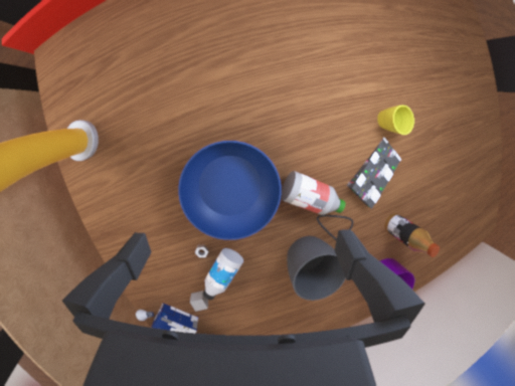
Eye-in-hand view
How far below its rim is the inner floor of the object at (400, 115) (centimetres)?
~7 cm.
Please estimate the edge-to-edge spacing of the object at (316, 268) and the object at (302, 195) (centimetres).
~6 cm.
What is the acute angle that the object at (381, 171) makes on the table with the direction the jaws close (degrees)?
~49 deg.
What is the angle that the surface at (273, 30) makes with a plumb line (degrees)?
~90 deg.
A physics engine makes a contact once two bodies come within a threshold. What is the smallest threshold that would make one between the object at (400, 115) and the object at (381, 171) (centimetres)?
~2 cm.
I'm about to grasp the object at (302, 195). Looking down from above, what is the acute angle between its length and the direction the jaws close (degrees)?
~24 deg.
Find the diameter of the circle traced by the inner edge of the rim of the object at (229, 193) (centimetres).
~19 cm.
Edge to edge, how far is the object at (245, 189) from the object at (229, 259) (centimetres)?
~5 cm.
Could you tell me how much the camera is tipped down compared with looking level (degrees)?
~73 deg.
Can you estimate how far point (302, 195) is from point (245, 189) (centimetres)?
~12 cm.
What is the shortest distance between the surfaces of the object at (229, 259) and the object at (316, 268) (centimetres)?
~10 cm.
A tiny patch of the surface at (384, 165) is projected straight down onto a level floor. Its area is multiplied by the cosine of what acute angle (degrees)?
~10 deg.
